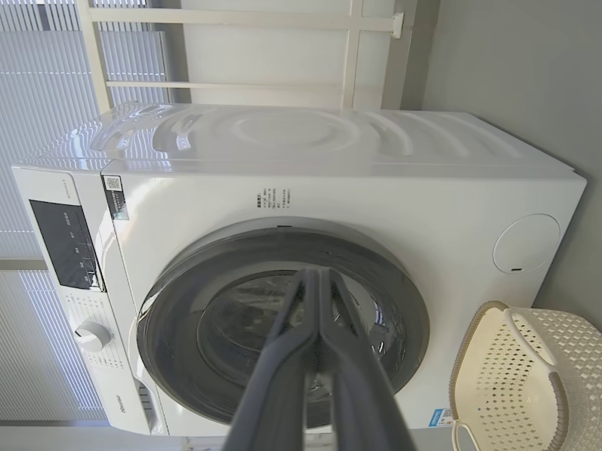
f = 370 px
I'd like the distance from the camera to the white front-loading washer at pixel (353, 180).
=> 46.0 centimetres.
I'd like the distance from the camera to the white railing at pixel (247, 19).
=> 96.7 centimetres.
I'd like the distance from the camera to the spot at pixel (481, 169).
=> 48.6 centimetres.
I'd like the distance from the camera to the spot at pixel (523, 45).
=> 64.0 centimetres.
